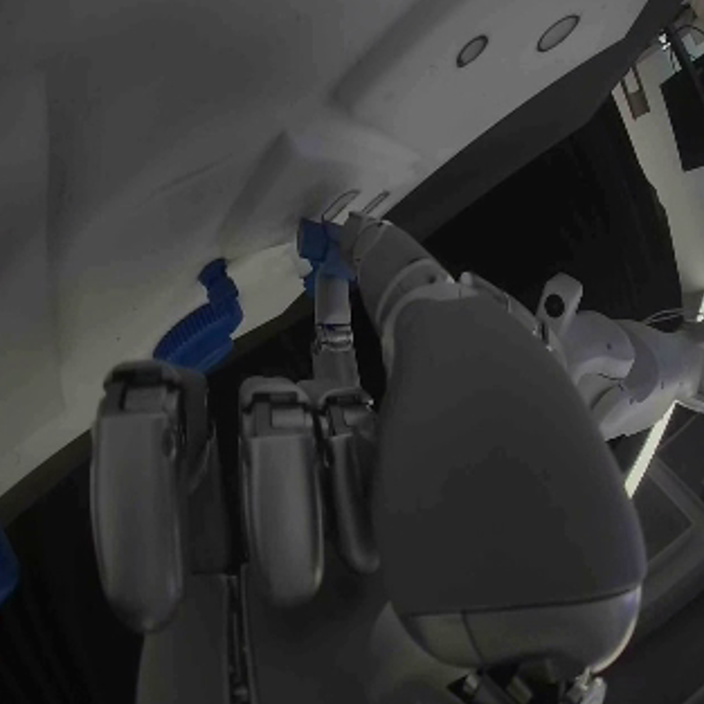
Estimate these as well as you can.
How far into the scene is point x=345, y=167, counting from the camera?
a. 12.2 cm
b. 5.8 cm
a

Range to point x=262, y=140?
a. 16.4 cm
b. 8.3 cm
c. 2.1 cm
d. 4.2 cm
b

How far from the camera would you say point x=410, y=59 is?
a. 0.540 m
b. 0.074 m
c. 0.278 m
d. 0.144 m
b

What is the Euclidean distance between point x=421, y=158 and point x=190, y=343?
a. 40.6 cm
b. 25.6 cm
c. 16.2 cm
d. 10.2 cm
c

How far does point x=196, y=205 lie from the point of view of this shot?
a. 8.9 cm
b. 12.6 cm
a

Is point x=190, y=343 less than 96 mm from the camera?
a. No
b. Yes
a

